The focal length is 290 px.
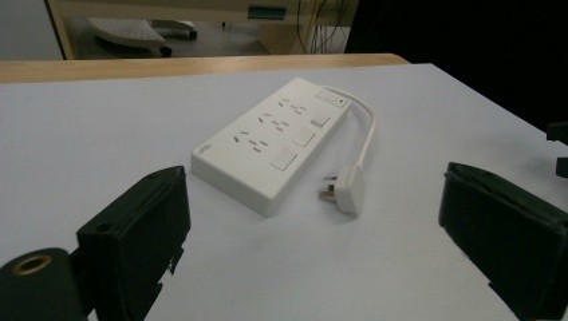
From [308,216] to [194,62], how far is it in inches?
13.57

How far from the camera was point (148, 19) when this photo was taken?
4.223 feet

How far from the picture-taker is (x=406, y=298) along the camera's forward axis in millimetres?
220

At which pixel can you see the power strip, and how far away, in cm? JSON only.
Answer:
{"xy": [271, 143], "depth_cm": 28.5}

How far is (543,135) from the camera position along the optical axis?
485 mm

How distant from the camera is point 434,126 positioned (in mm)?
434

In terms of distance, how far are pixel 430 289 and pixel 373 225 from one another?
0.067 m

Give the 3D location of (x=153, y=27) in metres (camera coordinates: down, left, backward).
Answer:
(-0.876, 0.858, -1.893)

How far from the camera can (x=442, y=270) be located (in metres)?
0.246

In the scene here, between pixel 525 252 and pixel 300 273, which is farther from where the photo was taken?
pixel 300 273

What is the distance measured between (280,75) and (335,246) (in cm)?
29.6

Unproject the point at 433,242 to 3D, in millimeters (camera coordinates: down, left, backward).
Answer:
(76, -137, -266)

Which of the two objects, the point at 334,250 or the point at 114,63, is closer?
the point at 334,250

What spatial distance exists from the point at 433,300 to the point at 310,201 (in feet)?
0.413

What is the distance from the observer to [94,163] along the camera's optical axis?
256 millimetres

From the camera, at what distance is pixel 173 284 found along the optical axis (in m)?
0.195

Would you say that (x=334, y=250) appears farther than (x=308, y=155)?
No

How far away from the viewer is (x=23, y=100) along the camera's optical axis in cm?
29.7
